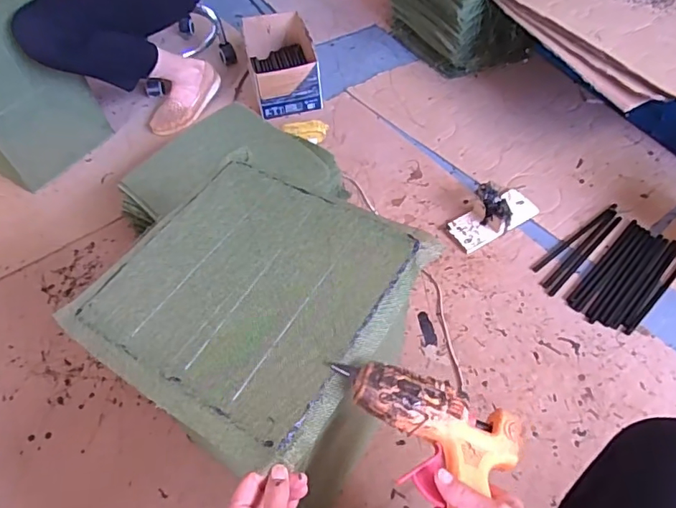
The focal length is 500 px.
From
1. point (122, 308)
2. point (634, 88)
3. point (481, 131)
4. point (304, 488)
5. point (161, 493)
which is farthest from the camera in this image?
point (481, 131)

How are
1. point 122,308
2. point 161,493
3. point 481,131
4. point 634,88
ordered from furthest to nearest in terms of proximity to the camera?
point 481,131
point 634,88
point 161,493
point 122,308

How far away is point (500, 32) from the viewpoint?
1.348 m

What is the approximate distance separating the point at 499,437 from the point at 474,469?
0.041 m

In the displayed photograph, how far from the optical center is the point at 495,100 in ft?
4.491

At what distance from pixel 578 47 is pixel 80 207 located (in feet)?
3.894

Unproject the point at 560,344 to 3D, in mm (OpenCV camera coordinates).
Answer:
(404, 165, 921)

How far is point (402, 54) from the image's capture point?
1.542 m

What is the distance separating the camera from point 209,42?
1541 millimetres

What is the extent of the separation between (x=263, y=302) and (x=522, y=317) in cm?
61.3

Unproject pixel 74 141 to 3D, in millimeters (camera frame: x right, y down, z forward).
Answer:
(-683, -290, 1295)

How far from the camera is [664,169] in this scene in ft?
3.822

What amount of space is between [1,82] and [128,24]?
307mm

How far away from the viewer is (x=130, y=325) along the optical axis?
1.687 feet

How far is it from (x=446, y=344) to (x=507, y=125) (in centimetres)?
66.2

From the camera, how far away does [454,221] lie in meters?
1.099

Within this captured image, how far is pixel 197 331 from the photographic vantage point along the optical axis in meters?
0.505

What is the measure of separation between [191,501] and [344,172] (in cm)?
76.3

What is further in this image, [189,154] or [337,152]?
[337,152]

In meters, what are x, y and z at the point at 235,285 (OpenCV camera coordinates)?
(-0.110, 0.034, 0.536)

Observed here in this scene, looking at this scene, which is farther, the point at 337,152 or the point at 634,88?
the point at 337,152

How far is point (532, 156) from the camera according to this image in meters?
1.221

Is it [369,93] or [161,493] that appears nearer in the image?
[161,493]
